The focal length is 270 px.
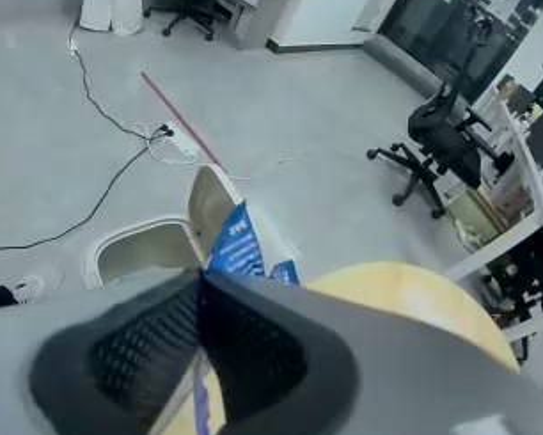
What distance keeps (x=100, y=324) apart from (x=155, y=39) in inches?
84.56

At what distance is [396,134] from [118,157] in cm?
229.1

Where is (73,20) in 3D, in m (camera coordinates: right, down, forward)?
(-1.447, -1.425, 1.268)

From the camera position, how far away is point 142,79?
1297 mm

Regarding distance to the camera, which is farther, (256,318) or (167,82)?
(167,82)

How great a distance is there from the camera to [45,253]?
0.720 m

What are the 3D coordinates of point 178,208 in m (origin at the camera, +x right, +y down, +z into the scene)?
(-0.369, -0.025, 1.046)

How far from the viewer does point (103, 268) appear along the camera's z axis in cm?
51.9

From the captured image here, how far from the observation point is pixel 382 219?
1.610 meters

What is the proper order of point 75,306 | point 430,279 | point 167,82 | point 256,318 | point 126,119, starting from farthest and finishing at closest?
point 167,82 > point 126,119 > point 430,279 > point 256,318 > point 75,306

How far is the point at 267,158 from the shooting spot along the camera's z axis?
4.669 feet

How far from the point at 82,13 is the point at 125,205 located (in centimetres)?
158.5

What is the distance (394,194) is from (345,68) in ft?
5.864

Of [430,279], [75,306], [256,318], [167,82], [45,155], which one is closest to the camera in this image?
[75,306]

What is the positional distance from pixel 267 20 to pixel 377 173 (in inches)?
60.38

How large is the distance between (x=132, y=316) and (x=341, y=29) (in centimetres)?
362.0

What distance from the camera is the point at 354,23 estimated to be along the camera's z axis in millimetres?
2883

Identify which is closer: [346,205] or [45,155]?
[45,155]

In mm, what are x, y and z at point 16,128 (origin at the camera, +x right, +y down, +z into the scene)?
(-1111, -327, 797)

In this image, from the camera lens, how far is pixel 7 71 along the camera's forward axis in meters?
0.853

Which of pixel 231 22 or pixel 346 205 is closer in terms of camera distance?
pixel 346 205

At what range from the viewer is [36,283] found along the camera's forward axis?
0.630 m

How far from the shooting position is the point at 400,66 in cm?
367.5
